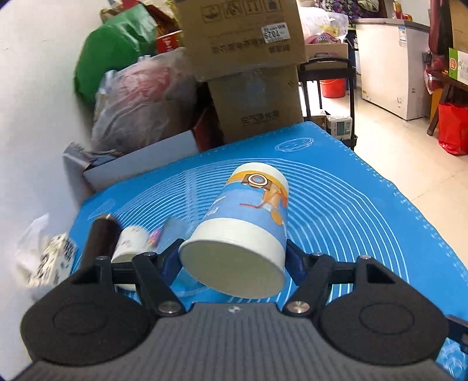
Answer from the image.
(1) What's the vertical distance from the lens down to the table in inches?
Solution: 9.3 in
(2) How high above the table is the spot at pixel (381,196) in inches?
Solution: 0.0 in
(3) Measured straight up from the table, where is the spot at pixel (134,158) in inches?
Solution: 2.0 in
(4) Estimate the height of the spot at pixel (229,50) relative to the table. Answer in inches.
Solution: 9.0 in
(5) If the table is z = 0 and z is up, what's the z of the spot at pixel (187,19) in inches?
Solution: 12.8 in
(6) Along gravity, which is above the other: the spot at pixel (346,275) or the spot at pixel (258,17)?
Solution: The spot at pixel (258,17)
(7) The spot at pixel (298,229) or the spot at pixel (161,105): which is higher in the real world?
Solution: The spot at pixel (161,105)
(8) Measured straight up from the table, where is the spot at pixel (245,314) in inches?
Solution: 6.8 in
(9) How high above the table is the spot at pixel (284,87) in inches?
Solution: 3.8 in
